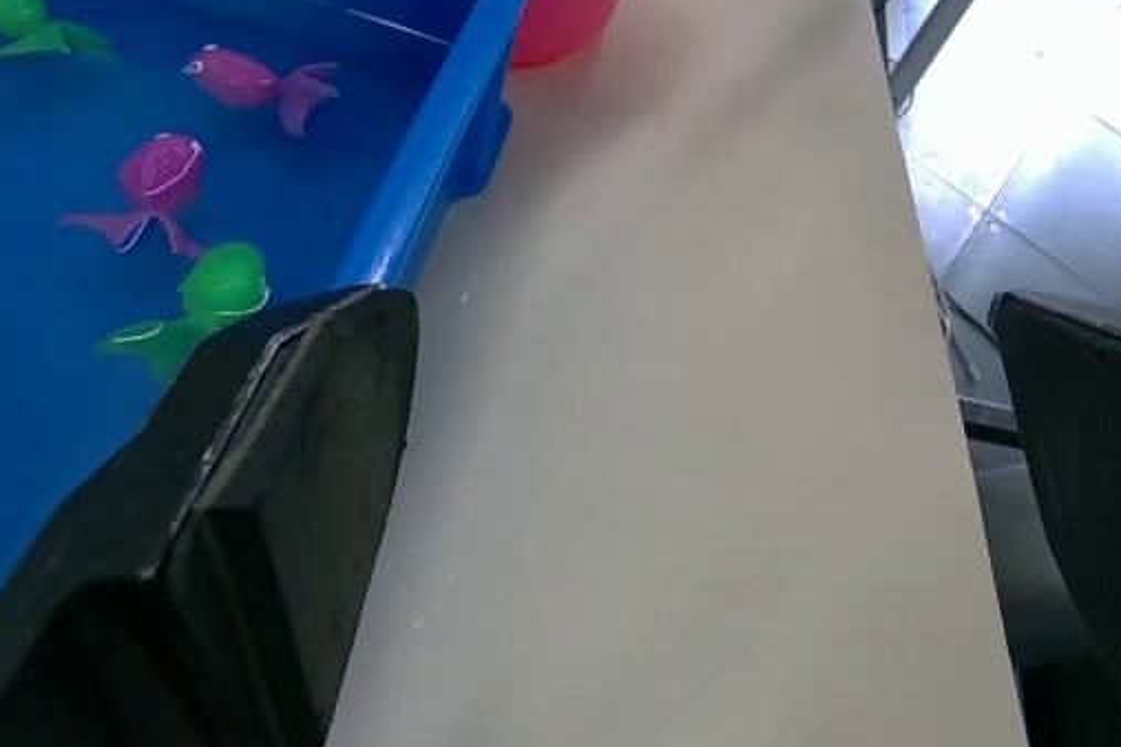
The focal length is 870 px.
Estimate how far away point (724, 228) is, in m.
0.311
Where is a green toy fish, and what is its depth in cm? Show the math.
Position in the image: (224, 290)
Endpoints: (144, 356), (260, 257)
Size in the image = √((260 − 144)² + (356 − 257)²) = 153 px
Actual size ≈ 3.5 cm
Depth = focal length × actual size / size in the image = 870 × 3.5 / 153 = 19.9 cm
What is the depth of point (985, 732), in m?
0.227
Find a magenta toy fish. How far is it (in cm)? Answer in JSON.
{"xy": [244, 85], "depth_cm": 24.2}
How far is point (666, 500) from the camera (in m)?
0.243
